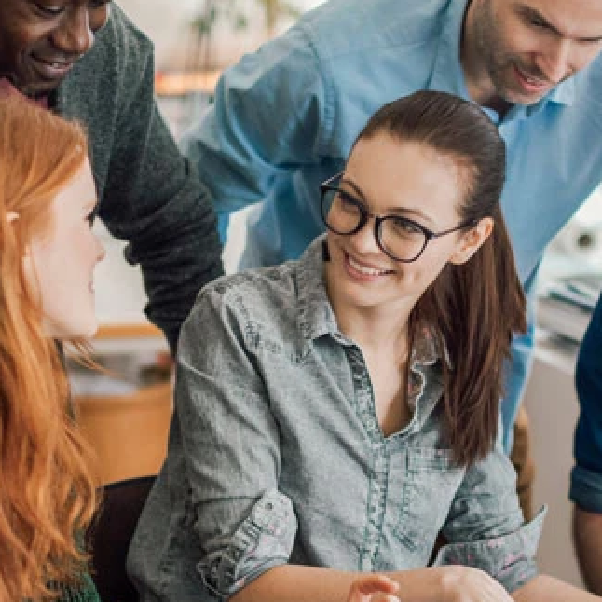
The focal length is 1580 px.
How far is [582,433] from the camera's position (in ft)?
6.69

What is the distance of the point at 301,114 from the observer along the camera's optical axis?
215 centimetres

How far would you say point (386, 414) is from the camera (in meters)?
1.69

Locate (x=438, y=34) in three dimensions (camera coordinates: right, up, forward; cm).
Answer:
(19, 36, 215)

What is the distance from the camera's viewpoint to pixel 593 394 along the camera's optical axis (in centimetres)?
203

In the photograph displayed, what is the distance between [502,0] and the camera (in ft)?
6.46

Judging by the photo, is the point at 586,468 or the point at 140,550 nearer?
the point at 140,550

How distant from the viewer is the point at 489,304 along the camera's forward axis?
5.72 feet

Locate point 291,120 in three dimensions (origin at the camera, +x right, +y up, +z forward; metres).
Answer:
(-0.01, 0.24, 2.16)

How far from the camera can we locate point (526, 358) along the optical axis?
2.44 m

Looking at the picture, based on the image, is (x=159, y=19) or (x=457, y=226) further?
(x=159, y=19)

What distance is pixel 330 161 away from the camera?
2.18 m

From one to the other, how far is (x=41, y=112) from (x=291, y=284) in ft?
1.38

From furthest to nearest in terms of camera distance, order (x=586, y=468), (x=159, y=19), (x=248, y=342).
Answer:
(x=159, y=19)
(x=586, y=468)
(x=248, y=342)

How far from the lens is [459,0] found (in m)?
2.14

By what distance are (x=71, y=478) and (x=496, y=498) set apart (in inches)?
22.5

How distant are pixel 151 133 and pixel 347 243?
0.58 metres

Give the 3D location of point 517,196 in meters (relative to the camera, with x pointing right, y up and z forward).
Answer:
(0.31, 0.15, 2.27)

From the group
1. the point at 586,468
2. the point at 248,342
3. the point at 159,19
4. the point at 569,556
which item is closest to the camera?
the point at 248,342

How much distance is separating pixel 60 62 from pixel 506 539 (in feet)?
2.36

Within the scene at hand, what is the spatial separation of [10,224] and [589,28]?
90cm

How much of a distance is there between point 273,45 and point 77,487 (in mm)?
970

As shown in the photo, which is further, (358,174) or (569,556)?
(569,556)
